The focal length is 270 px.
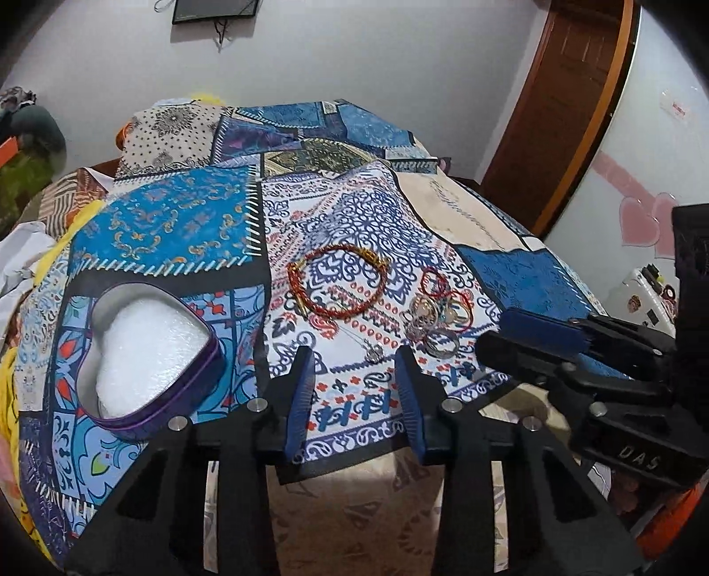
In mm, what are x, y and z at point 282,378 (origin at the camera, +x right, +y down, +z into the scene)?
(-26, 34, 93)

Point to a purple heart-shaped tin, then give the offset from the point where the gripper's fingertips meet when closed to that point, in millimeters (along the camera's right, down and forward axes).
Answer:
[146,353], offset (-125, 6, -7)

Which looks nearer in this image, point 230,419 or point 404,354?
point 230,419

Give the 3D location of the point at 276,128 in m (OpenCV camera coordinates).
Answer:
(-0.205, -0.406, 0.599)

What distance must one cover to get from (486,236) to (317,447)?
28.8cm

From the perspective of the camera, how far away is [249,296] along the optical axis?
0.645ft

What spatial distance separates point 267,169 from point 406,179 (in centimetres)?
21.3

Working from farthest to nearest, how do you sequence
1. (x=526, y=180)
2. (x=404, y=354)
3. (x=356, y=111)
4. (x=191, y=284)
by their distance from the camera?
(x=526, y=180)
(x=356, y=111)
(x=191, y=284)
(x=404, y=354)

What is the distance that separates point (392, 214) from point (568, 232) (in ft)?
3.85

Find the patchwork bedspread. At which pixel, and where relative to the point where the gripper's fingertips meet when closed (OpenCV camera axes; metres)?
[177,222], offset (-0.181, -0.100, 0.099)

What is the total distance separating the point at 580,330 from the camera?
10.8 cm

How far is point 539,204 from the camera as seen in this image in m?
1.47

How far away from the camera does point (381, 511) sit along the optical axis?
0.08 m

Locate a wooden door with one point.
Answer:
[572, 101]

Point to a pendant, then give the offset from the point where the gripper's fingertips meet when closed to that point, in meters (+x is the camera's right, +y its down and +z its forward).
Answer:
[374,352], offset (0.011, 0.001, 0.015)

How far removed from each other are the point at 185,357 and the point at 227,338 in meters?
0.04

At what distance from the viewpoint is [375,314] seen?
0.17m

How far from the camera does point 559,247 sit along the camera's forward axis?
0.99 m

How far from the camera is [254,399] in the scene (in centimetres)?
7.7

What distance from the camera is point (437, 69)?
4.050ft

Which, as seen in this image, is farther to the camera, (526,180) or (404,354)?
(526,180)
